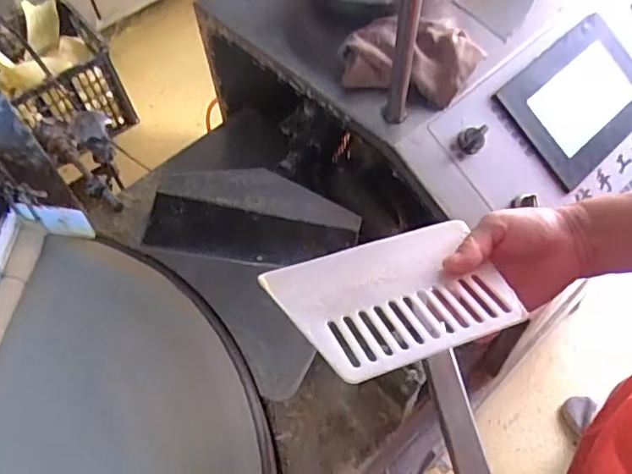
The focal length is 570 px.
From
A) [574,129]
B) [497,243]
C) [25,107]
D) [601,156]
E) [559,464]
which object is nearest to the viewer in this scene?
[497,243]

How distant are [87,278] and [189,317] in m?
0.141

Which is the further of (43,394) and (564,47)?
(564,47)

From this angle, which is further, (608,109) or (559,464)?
(559,464)

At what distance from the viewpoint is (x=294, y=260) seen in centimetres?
68.9

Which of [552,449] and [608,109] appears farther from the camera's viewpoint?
[552,449]

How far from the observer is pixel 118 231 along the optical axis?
0.810 m

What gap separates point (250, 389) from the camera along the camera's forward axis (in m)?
0.609

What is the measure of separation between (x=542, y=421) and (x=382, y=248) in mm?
1009

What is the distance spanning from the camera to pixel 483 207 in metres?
0.633

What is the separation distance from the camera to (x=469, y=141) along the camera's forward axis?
2.071ft

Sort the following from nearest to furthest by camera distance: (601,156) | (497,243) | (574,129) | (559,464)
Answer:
1. (497,243)
2. (601,156)
3. (574,129)
4. (559,464)

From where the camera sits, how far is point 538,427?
124.4cm

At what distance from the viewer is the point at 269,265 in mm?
686

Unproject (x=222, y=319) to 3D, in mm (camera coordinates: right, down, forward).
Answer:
(-108, 95, 655)

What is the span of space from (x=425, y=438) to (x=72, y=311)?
1.551ft

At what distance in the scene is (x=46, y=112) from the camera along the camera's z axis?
1650 mm

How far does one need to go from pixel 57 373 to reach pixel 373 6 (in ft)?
1.847

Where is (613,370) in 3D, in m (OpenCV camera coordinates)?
(0.661, 0.296, 1.259)

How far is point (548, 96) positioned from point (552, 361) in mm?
735

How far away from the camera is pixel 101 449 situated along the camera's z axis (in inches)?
23.84

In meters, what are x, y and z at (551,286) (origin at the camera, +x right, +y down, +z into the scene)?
(0.181, 0.038, 0.436)

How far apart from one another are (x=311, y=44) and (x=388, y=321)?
51.7 cm
